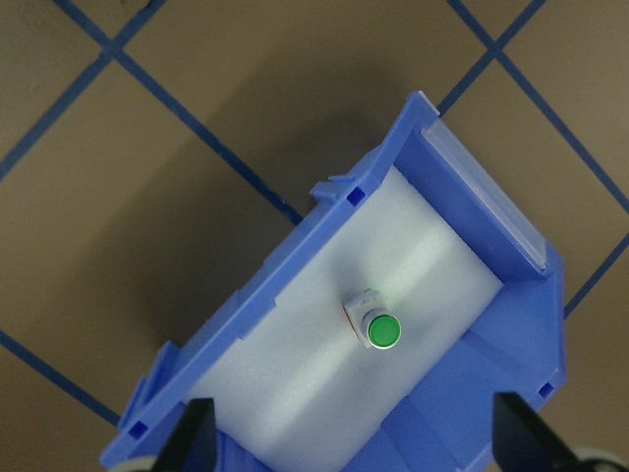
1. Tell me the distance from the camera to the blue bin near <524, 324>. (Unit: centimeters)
38.5
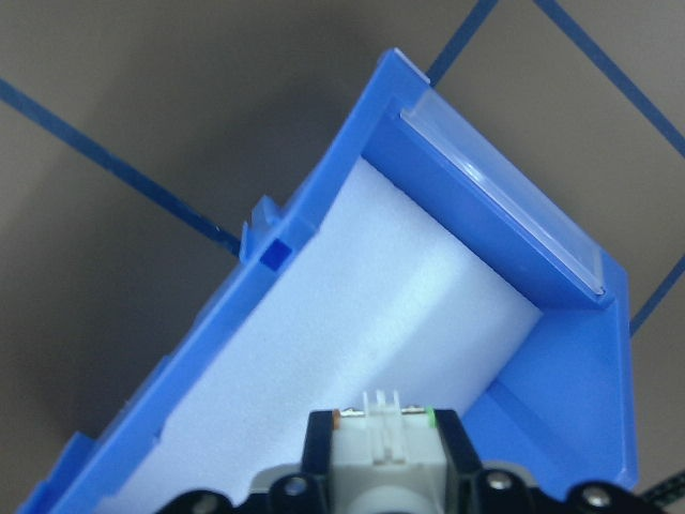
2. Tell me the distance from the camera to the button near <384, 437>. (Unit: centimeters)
14.2
